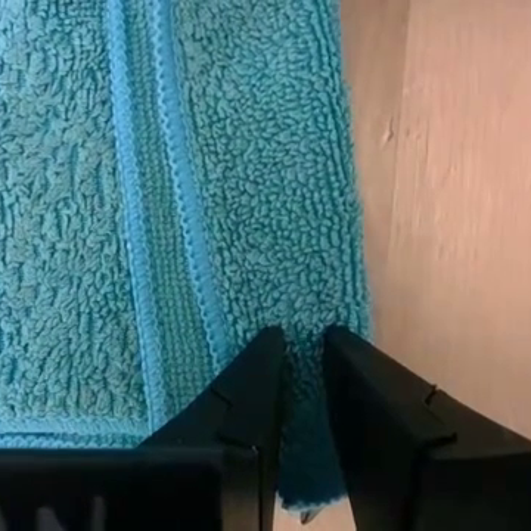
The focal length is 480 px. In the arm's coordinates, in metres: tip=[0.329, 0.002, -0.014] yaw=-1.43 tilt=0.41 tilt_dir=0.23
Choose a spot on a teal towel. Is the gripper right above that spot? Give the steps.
Teal towel: pixel (67, 201)
Going straight down, the gripper lands at: (294, 353)
Gap right in the picture ≈ -0.051 m
Gap up in the picture ≈ 0.034 m
Picture right, in the arm's axes = (cos(yaw), sin(yaw)) = (cos(-1.43), sin(-1.43)) = (0.140, -0.990)
Picture up, in the arm's axes = (-sin(yaw), cos(yaw)) = (0.990, 0.140)
Move = gap right × picture right + gap up × picture up = -0.051 × (0.140, -0.990) + 0.034 × (0.990, 0.140) = (0.027, 0.055) m
Target = tip + move = (0.329, 0.002) + (0.027, 0.055) = (0.356, 0.057) m
Length of the move = √(0.027² + 0.055²) = 0.061 m
Lined up (within 0.02 m)? 0.061 ≥ 0.02, so no
